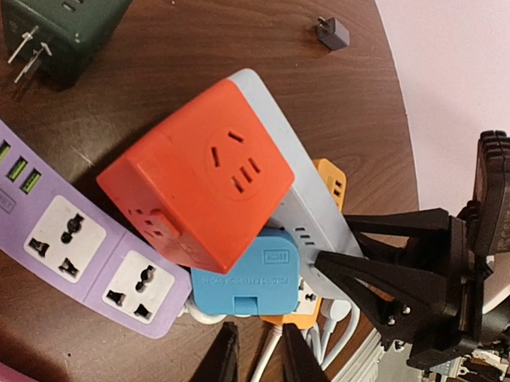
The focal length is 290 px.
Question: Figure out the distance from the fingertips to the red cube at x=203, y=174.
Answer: approximately 6.1 centimeters

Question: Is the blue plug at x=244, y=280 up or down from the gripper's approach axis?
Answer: down

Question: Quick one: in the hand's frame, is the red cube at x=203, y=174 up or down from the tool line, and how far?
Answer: 4.9 centimeters up

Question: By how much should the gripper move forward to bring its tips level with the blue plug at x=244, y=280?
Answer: approximately 6.2 centimeters

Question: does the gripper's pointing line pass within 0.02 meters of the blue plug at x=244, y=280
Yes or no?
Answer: no

